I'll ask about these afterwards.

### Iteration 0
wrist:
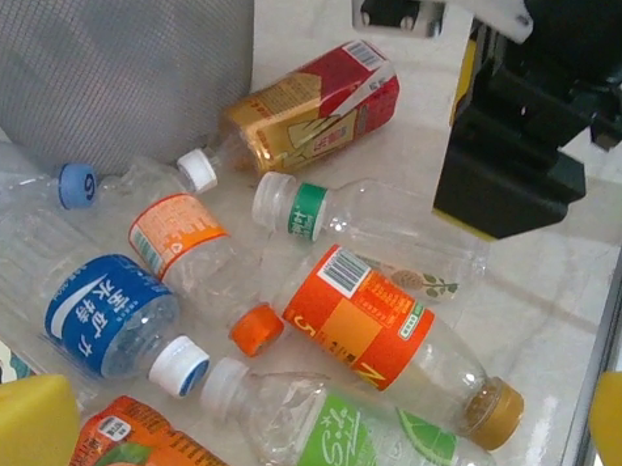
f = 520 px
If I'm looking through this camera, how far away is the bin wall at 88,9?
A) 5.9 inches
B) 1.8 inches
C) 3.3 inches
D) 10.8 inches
D) 10.8 inches

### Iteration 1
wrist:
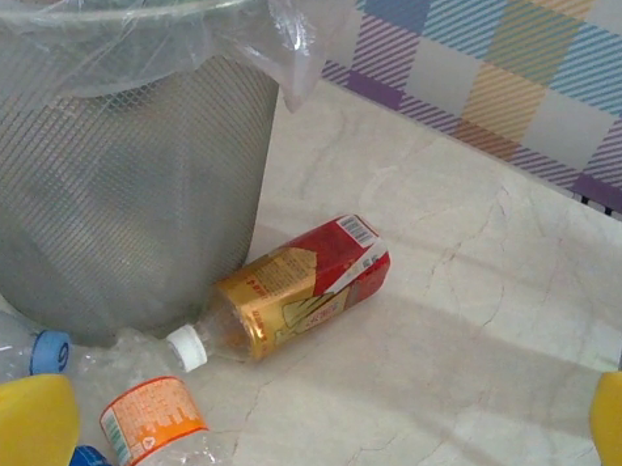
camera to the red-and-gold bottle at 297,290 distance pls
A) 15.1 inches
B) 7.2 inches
A) 15.1 inches

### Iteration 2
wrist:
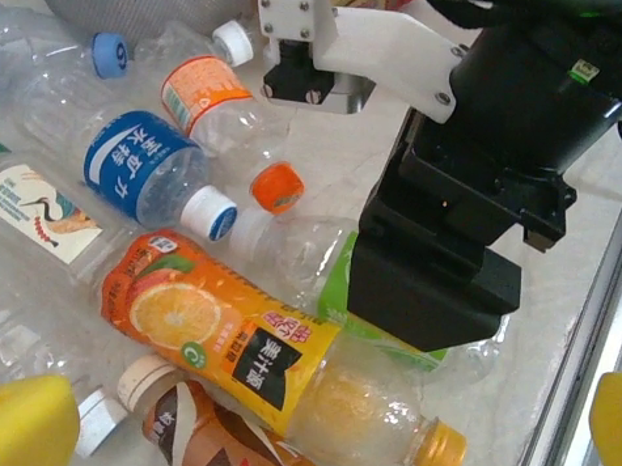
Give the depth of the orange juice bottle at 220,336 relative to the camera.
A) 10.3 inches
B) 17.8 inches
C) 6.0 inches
A) 10.3 inches

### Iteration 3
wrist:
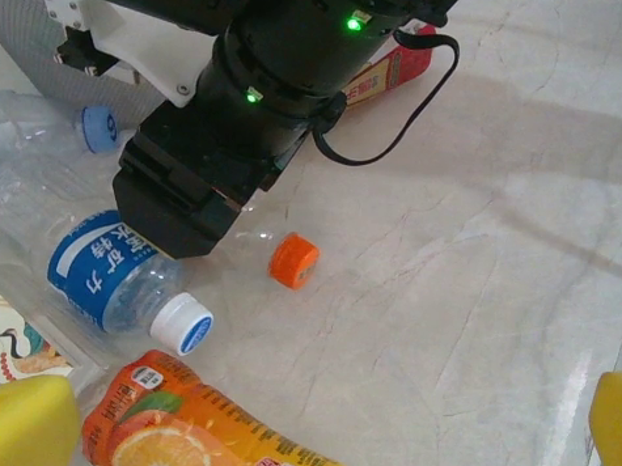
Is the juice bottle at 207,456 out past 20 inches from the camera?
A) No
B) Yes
A) No
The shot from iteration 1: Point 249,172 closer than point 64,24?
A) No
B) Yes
A) No
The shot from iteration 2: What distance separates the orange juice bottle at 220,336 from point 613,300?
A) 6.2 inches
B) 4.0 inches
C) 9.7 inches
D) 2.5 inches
C) 9.7 inches
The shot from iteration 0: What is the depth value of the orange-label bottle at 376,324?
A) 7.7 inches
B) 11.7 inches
B) 11.7 inches
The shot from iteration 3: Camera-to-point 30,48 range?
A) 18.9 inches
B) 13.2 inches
B) 13.2 inches
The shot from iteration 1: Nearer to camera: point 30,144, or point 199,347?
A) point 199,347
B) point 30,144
B) point 30,144
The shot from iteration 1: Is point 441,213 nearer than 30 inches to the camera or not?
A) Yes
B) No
A) Yes
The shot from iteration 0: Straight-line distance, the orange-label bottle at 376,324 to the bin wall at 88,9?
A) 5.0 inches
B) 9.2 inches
B) 9.2 inches
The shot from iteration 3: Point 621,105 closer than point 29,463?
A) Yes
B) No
B) No
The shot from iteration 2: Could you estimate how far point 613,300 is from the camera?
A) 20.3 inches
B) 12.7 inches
B) 12.7 inches
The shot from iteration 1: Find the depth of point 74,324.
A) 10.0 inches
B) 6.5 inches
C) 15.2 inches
C) 15.2 inches
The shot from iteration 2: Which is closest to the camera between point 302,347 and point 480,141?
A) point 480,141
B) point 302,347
A) point 480,141
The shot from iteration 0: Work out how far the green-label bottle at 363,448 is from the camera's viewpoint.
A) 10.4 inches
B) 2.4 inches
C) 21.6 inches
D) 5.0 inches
A) 10.4 inches
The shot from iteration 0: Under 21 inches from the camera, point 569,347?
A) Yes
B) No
A) Yes
